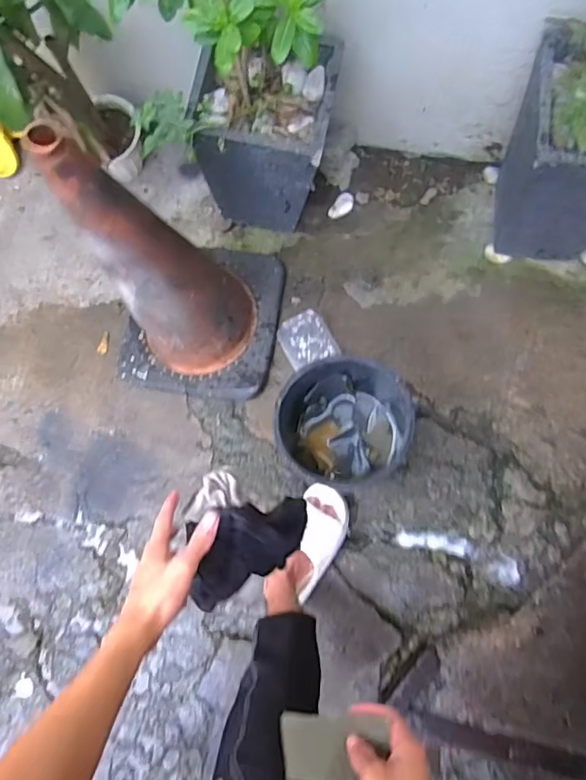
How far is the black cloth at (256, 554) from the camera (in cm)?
66.3
